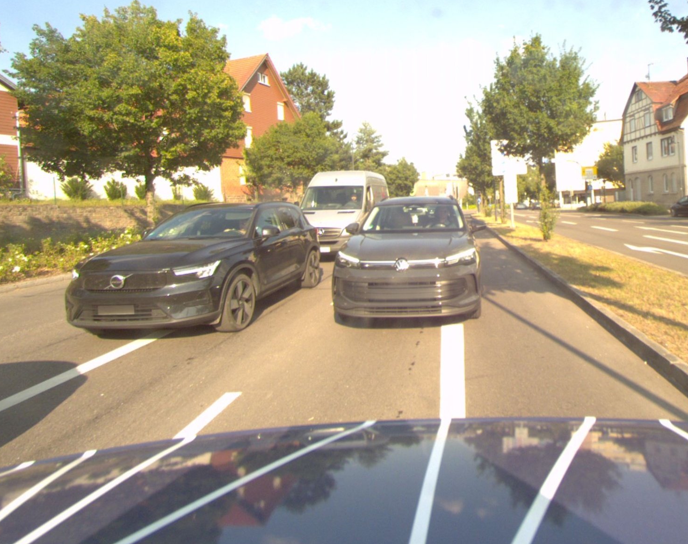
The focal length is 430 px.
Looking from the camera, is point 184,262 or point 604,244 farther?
point 604,244

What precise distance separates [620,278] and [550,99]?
219 inches

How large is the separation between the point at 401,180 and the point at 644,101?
86.2 ft

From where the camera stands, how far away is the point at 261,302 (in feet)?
21.2

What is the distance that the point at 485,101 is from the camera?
37.3 feet

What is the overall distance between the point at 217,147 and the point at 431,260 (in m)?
14.9

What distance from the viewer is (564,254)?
10434mm

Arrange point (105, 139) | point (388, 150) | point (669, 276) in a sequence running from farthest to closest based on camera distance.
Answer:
point (388, 150) → point (105, 139) → point (669, 276)

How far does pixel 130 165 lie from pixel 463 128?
50.9ft

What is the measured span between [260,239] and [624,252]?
986 centimetres

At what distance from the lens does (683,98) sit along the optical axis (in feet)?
87.6

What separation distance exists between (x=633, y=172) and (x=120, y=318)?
4320cm

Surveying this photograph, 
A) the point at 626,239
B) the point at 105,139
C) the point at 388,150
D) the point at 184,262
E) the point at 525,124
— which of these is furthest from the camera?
the point at 388,150

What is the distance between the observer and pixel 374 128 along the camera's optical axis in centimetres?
5198

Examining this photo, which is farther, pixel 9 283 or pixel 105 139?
pixel 105 139

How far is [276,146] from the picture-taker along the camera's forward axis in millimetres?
25596

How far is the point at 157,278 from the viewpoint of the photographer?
520cm

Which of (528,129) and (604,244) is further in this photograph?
(604,244)

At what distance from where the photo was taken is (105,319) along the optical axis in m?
5.30

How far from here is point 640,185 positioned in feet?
113

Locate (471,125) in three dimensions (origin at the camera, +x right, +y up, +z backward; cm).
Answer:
(693, 783, -2140)

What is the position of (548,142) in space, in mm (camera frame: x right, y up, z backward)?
(5745, 3584, -10696)

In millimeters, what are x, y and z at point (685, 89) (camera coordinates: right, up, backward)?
(27337, 14344, -27288)
